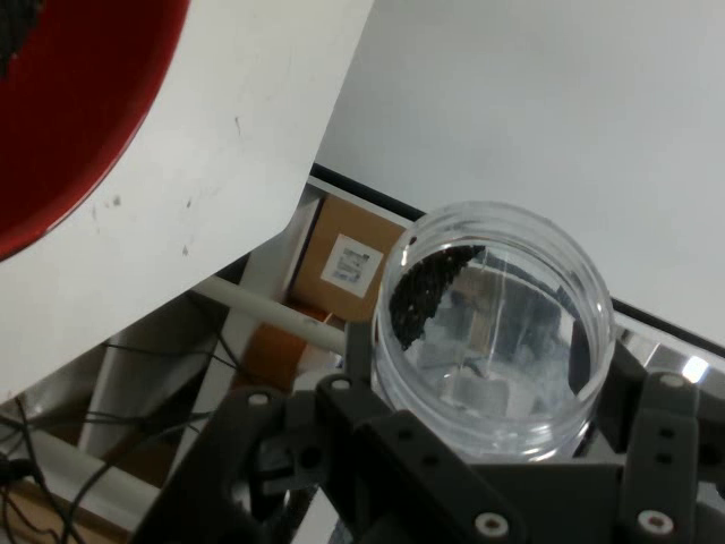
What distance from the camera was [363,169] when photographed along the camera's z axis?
112.1 centimetres

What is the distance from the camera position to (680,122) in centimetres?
95.2

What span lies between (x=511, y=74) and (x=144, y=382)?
39.31 inches

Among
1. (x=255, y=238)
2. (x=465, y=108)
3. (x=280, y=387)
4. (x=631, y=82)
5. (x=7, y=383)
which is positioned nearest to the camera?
(x=7, y=383)

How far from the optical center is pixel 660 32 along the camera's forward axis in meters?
0.90

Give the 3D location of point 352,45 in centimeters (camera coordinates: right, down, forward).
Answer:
(-1.1, -22.9, 69.8)

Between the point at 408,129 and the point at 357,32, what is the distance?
38.9 centimetres

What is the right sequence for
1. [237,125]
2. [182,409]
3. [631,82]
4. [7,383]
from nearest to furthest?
[7,383] → [237,125] → [631,82] → [182,409]

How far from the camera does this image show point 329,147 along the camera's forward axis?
1.13 meters

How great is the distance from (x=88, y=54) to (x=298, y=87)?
1.217 ft

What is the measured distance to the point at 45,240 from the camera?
13.11 inches

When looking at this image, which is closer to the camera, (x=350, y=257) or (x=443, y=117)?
(x=443, y=117)

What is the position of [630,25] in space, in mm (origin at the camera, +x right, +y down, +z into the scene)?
(350, -324, 910)

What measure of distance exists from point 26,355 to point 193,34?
0.635 ft

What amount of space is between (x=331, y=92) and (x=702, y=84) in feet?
1.76

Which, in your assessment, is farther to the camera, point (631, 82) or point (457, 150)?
point (457, 150)

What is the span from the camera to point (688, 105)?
0.94 meters

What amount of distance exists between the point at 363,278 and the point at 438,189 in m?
0.30

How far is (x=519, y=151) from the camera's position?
1.03m

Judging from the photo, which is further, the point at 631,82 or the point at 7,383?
the point at 631,82

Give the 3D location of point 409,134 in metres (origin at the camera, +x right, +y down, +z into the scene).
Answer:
(0.071, -0.215, 1.072)

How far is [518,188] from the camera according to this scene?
105.9 centimetres

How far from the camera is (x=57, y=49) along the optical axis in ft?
0.76
